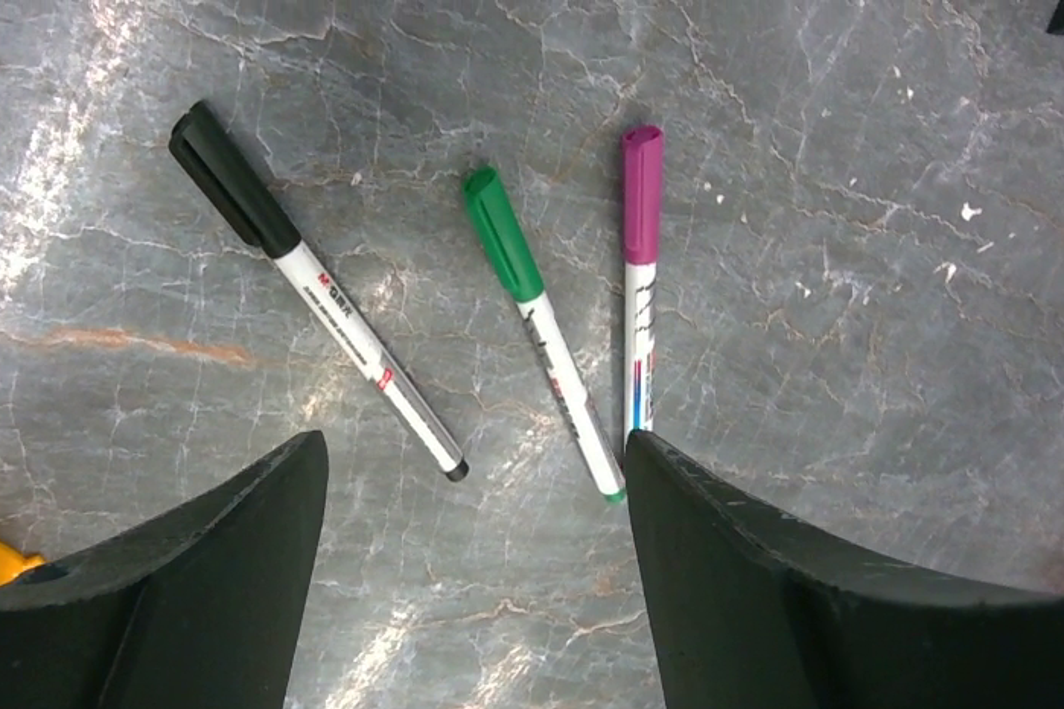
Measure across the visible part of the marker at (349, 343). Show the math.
True size ≈ 13.7 cm
Endpoints: (181, 119), (452, 480)
Apparent size = √((452 − 181)² + (480 − 119)²) = 451 px
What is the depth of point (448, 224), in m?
0.20
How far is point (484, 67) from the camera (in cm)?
18.2
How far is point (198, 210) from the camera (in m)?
0.18
